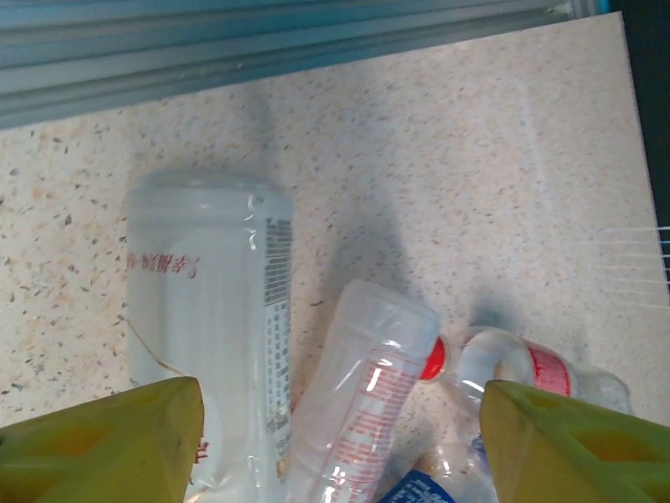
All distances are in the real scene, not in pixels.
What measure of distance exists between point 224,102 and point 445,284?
19.4 centimetres

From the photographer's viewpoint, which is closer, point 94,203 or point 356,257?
point 94,203

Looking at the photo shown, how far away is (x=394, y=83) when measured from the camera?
27.5 centimetres

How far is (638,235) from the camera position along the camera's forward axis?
18.45 inches

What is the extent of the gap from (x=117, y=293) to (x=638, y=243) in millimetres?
534

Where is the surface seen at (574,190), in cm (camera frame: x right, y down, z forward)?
(23.4, -5.9, 39.5)

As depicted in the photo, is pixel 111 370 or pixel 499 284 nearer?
pixel 111 370

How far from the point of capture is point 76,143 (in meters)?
0.179

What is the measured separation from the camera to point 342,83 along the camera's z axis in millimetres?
253

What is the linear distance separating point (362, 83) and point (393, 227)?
0.314 feet

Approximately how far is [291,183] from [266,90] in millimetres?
53

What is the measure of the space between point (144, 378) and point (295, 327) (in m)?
0.093

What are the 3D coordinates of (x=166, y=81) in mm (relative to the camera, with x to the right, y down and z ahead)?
(-83, -84, 200)

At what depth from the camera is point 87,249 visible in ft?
0.595

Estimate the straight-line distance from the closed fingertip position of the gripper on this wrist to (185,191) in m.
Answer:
0.114

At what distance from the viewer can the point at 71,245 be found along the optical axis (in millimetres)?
178

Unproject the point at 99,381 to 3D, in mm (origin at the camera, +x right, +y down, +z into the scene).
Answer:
(-107, 60, 184)

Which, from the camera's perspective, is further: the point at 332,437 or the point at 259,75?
the point at 259,75

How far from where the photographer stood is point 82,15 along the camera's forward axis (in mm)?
182

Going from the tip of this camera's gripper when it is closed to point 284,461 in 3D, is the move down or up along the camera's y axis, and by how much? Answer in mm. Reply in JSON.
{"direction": "down", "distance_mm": 58}

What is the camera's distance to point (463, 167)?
0.311 meters

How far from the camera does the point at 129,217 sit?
183mm

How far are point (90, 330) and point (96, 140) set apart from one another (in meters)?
0.086

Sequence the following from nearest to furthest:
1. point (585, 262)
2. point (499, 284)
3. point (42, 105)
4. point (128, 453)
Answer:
point (128, 453)
point (42, 105)
point (499, 284)
point (585, 262)

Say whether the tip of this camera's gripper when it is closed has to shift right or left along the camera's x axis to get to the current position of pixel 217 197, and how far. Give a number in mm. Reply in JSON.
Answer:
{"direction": "left", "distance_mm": 49}

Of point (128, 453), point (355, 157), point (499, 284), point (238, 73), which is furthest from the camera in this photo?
point (499, 284)

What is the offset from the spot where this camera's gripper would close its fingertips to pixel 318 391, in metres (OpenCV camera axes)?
(-0.009, 0.037, 0.113)
